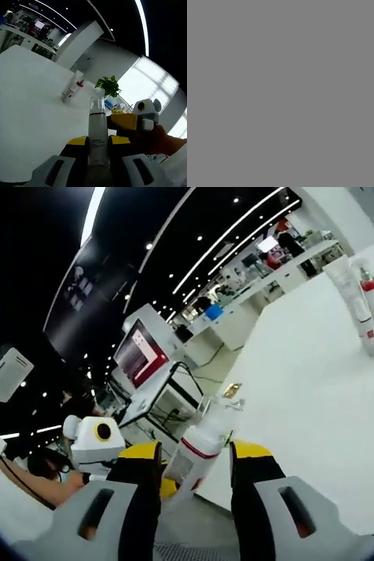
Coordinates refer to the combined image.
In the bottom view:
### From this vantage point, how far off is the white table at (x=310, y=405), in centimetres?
24.8 cm

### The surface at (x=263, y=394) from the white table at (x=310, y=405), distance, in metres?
0.154 m

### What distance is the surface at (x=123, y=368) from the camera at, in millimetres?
832 mm

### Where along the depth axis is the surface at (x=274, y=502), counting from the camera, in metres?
0.042 m

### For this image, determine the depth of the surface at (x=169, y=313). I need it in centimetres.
524.6 cm

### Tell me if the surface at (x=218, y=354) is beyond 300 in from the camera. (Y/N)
N

